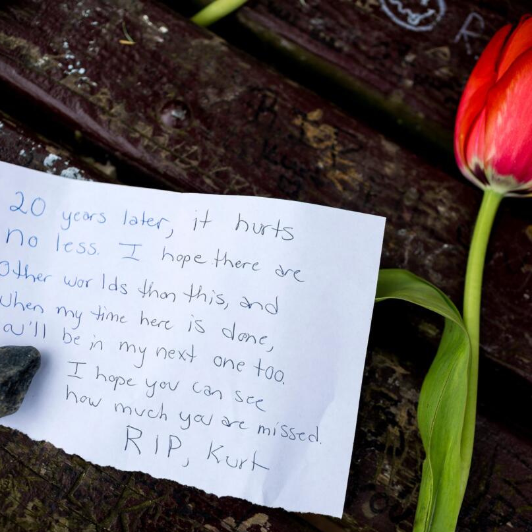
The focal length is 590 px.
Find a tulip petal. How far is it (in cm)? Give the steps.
Position in the image: (476, 95)
Edge pixels: (457, 167), (506, 24)
Apparent size = √((506 − 457)² + (167 − 24)²) = 151 px
Actual size ≈ 5.1 cm
Depth = focal length × actual size / apparent size = 590 × 5.1 / 151 = 19.9 cm
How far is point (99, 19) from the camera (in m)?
0.23
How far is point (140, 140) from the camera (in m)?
0.22
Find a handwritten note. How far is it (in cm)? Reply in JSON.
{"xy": [161, 329], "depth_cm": 20.8}
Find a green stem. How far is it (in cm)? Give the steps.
Position in the image: (475, 316)
Edge pixels: (463, 488), (487, 189)
Apparent size = √((487 − 463)² + (488 − 189)²) = 300 px
Actual size ≈ 10.5 cm
Depth = focal length × actual size / apparent size = 590 × 10.5 / 300 = 20.6 cm
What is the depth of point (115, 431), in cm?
20.5
